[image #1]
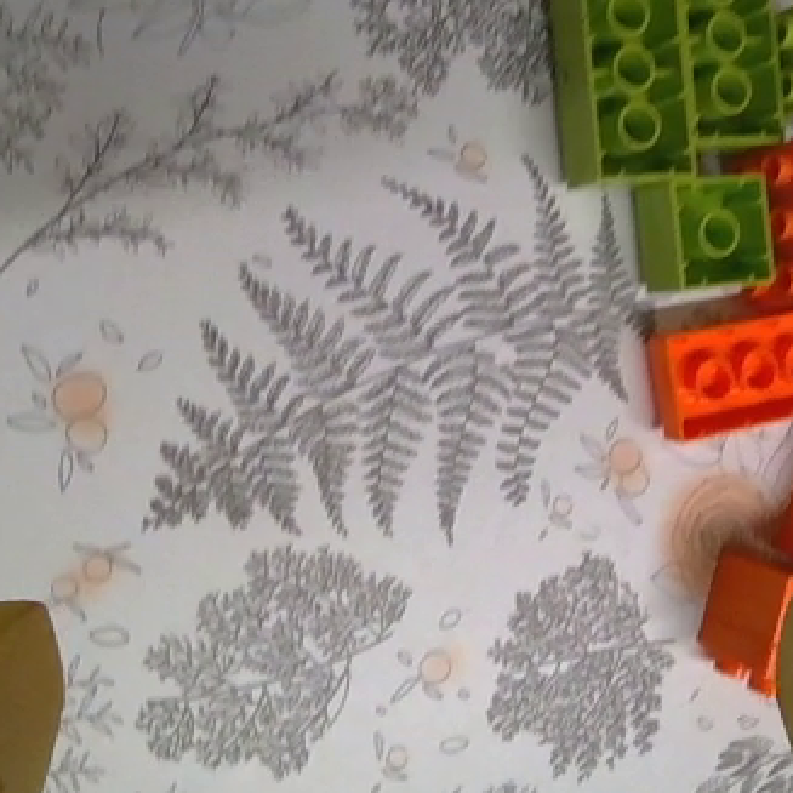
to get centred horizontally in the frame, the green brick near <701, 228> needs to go left.
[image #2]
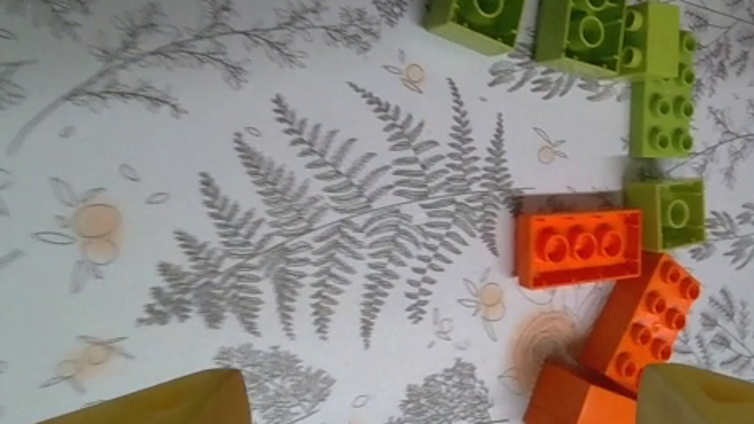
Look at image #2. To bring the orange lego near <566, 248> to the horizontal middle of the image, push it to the left.
